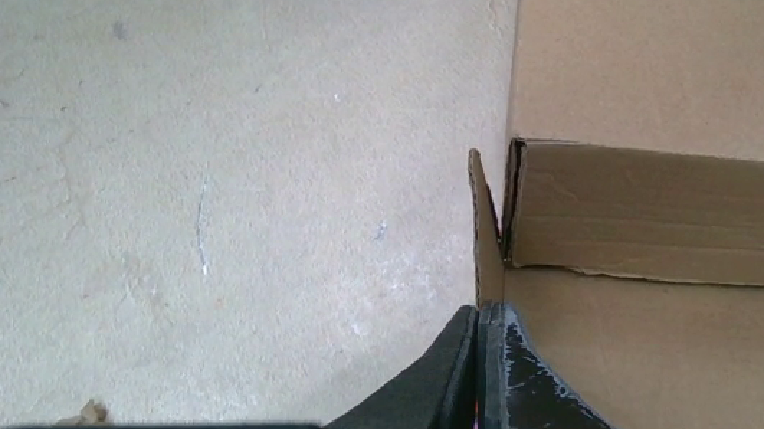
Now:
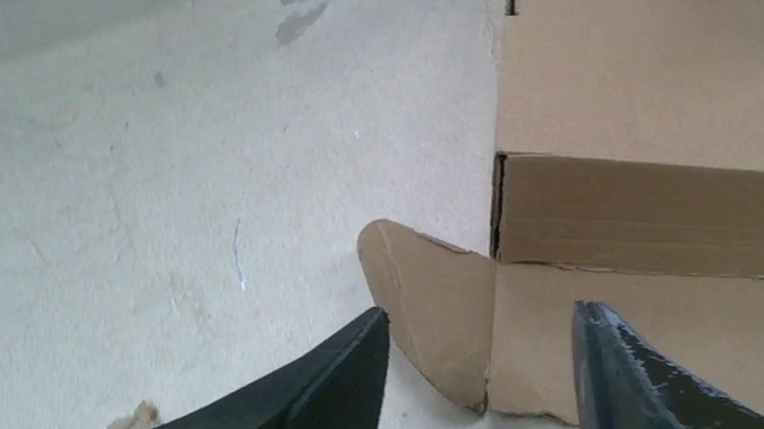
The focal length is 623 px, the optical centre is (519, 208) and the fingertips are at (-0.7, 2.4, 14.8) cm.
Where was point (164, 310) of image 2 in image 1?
[117, 296]
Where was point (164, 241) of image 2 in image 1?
[119, 216]
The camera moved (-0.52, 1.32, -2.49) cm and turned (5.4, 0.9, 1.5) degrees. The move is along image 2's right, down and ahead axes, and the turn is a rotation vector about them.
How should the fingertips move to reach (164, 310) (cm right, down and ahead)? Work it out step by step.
Same point in image 1: (117, 296)
Lens distortion: small
Without the rotation = (117, 296) rotated by (-5.4, -0.9, -1.5) degrees = (98, 369)
Disparity in x = 98 - 164 = -66 px
Pixels from centre = 98 - 519 = -421 px
Depth = (focal length · move right - pixels from centre · move ahead) / disparity = (623 · (-0.52) - (-421) · (-2.49)) / (-66) = (-323.96 - 1048.29) / (-66) = -1372.25 / (-66) = 20.8 cm
Right of the camera = (x - centre x) · depth / focal length = (164 - 519) · 20.8 / 623 = -11.9 cm
Down from the camera = (y - centre y) · depth / focal length = (310 - 208) · 20.8 / 623 = 3.4 cm
From the fingertips = (right, down, depth) - fingertips = (-11.9, 3.4, 20.8) - (-0.7, 2.4, 14.8) = (-11.2, 1.0, 6.0) cm
Between the fingers? no
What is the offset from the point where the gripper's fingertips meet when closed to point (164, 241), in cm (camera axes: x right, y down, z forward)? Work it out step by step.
Same point in image 1: (119, 216)
Lens distortion: small
Without the rotation = (119, 216) rotated by (-5.4, -0.9, -1.5) degrees = (103, 286)
Disparity in x = 103 - 164 = -61 px
Pixels from centre = 103 - 519 = -416 px
Depth = (focal length · move right - pixels from centre · move ahead) / disparity = (623 · (-0.52) - (-416) · (-2.49)) / (-61) = (-323.96 - 1035.84) / (-61) = -1359.8 / (-61) = 22.3 cm
Right of the camera = (x - centre x) · depth / focal length = (164 - 519) · 22.3 / 623 = -12.7 cm
Down from the camera = (y - centre y) · depth / focal length = (241 - 208) · 22.3 / 623 = 1.2 cm
From the fingertips = (right, down, depth) - fingertips = (-12.7, 1.2, 22.3) - (-0.7, 2.4, 14.8) = (-12.0, -1.2, 7.5) cm
Between the fingers? no
